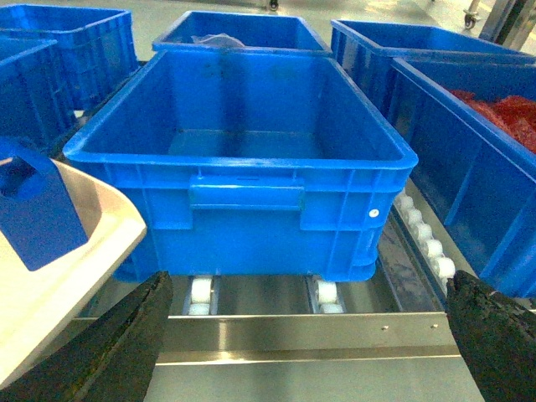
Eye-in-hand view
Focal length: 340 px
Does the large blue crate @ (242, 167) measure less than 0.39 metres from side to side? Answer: Yes.
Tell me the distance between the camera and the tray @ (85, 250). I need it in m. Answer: About 0.273 metres.
